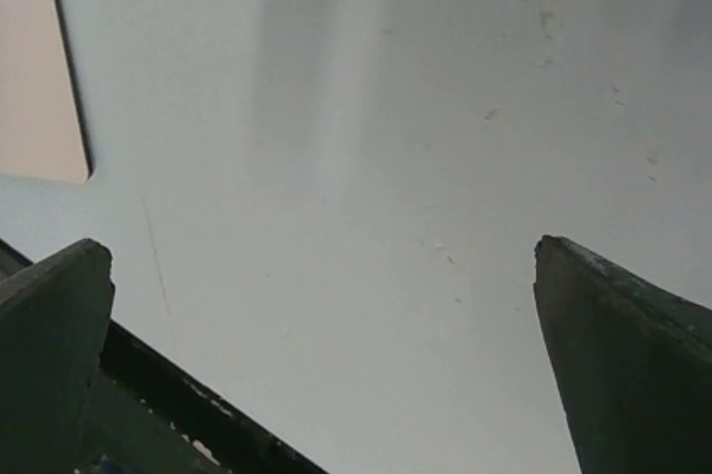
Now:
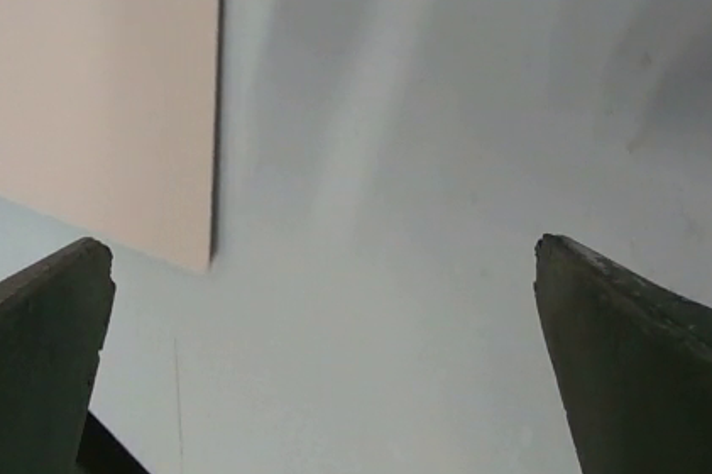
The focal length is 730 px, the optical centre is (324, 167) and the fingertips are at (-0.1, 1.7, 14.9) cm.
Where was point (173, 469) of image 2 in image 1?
[161, 317]
